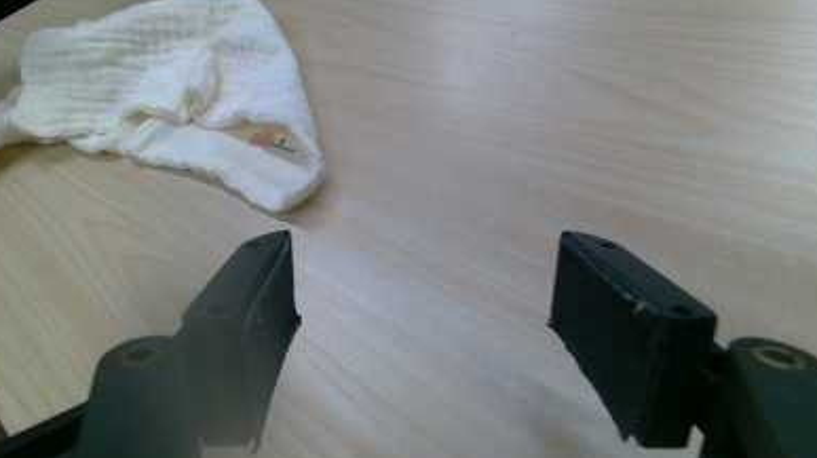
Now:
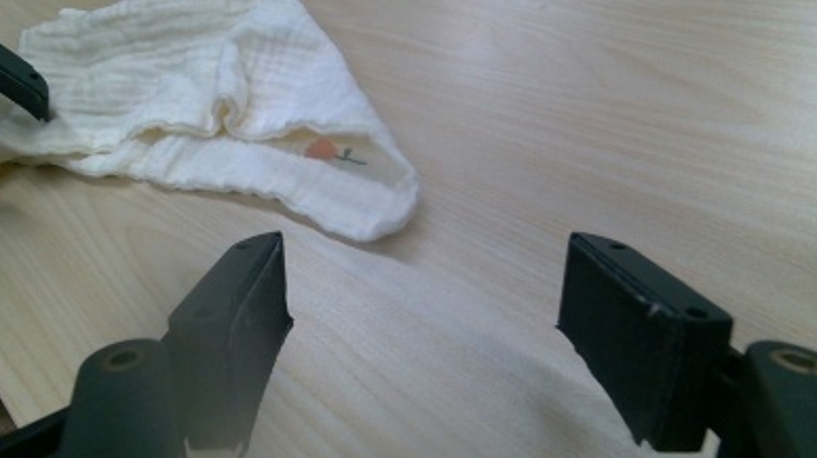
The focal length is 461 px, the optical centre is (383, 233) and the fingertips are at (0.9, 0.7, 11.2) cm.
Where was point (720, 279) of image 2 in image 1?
[683, 282]
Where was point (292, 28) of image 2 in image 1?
[257, 37]
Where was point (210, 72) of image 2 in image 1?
[188, 69]
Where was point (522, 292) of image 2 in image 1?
[496, 301]
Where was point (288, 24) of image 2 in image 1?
[254, 33]
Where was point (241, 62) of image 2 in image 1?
[215, 64]
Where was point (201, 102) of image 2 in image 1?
[178, 93]
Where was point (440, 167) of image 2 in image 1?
[419, 188]
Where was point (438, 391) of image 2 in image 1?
[417, 399]
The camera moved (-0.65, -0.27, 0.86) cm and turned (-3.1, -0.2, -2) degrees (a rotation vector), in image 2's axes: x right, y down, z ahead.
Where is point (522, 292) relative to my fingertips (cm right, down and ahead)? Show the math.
Same point in image 1: (496, 301)
Lens distortion: small
With the camera's turn undone = (496, 301) rotated by (3.1, 0.2, 2) degrees = (495, 280)
Disparity in x = 495 - 522 = -27 px
Pixels from centre = 495 - 383 = 112 px
Depth = (focal length × move right - pixels from centre × move ahead) / disparity = (461 × (-0.65) - 112 × 0.86) / (-27) = (-299.65 - 96.32) / (-27) = -395.97 / (-27) = 14.7 cm
Right of the camera = (x - centre x) × depth / focal length = (522 - 383) × 14.7 / 461 = 4.4 cm
Down from the camera = (y - centre y) × depth / focal length = (292 - 233) × 14.7 / 461 = 1.9 cm
From the fingertips = (right, down, depth) - fingertips = (4.4, 1.9, 14.7) - (0.9, 0.7, 11.2) = (3.5, 1.2, 3.5) cm
Is that point where the fingertips would close? no
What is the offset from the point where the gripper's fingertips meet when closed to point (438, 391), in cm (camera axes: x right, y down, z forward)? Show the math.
Same point in image 1: (417, 399)
Lens distortion: small
With the camera's turn undone = (417, 399) rotated by (3.1, 0.2, 2) degrees = (413, 372)
Disparity in x = 413 - 438 = -25 px
Pixels from centre = 413 - 383 = 30 px
Depth = (focal length × move right - pixels from centre × move ahead) / disparity = (461 × (-0.65) - 30 × 0.86) / (-25) = (-299.65 - 25.8) / (-25) = -325.45 / (-25) = 13.0 cm
Right of the camera = (x - centre x) × depth / focal length = (438 - 383) × 13.0 / 461 = 1.6 cm
Down from the camera = (y - centre y) × depth / focal length = (391 - 233) × 13.0 / 461 = 4.5 cm
From the fingertips = (right, down, depth) - fingertips = (1.6, 4.5, 13.0) - (0.9, 0.7, 11.2) = (0.7, 3.8, 1.8) cm
Is that point where the fingertips would close? no
